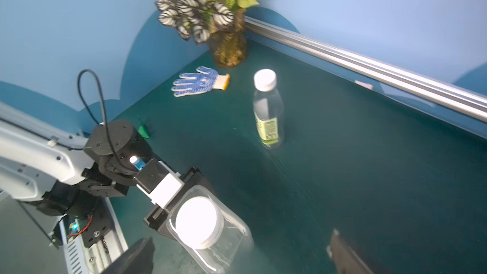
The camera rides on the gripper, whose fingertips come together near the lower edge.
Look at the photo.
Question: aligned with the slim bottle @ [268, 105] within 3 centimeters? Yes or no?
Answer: no

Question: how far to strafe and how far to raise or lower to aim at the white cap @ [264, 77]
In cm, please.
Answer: 3.9 centimeters right, 2.8 centimeters up

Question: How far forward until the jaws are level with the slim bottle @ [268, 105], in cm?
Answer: 31.4 centimeters

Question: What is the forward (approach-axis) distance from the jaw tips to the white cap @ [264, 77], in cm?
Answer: 31.0 centimeters

